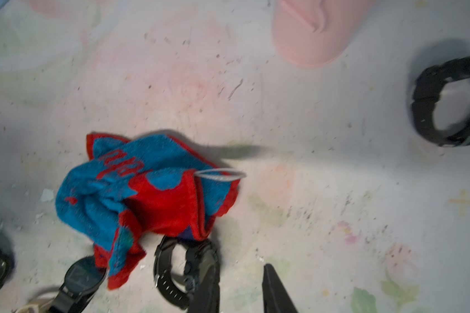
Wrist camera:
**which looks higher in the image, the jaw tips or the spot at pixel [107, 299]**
In the image, the jaw tips appear higher than the spot at pixel [107, 299].

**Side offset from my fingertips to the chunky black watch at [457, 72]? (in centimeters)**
That's 20.9 centimeters to the right.

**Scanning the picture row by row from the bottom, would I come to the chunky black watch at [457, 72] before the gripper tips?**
No.

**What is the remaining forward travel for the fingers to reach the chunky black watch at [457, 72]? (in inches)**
5.4 inches or so.

